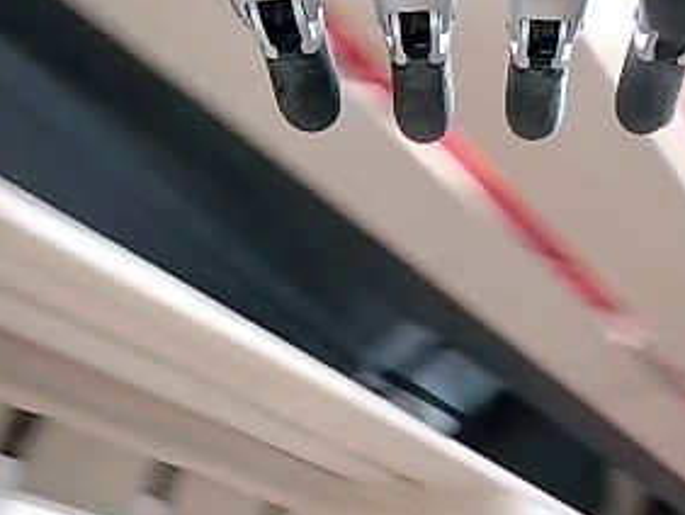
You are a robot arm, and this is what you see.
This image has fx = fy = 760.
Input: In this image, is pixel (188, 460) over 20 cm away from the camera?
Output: Yes
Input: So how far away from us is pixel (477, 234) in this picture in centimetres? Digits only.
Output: 36.9
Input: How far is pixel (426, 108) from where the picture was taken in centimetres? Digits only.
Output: 16.3
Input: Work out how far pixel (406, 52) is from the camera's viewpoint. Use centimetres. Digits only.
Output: 15.3
